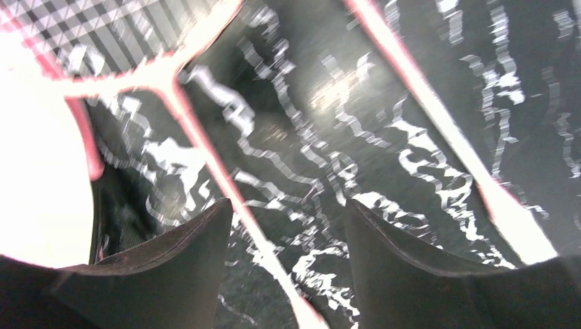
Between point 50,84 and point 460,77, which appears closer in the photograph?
point 50,84

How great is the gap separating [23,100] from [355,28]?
0.635 ft

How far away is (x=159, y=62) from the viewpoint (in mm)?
162

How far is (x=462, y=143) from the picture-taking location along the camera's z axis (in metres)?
0.218

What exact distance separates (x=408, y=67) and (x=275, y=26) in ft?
0.287

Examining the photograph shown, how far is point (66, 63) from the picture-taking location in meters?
0.166

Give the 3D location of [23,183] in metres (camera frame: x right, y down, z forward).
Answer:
(-0.172, 0.010, 0.188)

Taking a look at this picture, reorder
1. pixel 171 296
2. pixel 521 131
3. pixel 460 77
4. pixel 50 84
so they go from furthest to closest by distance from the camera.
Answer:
pixel 521 131
pixel 460 77
pixel 50 84
pixel 171 296

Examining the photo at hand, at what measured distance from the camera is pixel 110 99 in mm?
178

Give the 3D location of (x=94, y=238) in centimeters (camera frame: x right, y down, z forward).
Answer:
(-14.5, 5.2, 21.7)

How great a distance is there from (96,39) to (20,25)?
0.034m

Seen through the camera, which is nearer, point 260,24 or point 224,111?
point 260,24

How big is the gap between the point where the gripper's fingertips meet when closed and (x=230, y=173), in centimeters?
7.6

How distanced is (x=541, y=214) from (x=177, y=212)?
1.026 ft

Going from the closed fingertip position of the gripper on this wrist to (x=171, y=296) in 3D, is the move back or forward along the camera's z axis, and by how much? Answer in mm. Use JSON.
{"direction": "back", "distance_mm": 74}

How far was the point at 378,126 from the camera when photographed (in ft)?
0.671

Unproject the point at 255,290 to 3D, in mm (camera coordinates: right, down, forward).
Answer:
(-33, 114, 274)

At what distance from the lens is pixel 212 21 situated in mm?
160

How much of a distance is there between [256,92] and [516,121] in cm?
18.8

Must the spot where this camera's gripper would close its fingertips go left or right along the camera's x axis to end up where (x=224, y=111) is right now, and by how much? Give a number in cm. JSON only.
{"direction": "left", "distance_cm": 4.1}

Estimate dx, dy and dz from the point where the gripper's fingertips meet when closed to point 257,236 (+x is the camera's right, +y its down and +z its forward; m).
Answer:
(-0.025, 0.037, 0.093)

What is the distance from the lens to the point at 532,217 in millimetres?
264

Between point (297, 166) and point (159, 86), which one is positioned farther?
point (297, 166)

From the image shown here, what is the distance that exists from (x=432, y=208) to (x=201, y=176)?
7.40 inches

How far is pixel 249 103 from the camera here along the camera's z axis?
0.616 feet

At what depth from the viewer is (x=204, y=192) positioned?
217mm

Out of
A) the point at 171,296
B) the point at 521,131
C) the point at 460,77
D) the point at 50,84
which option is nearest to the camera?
the point at 171,296
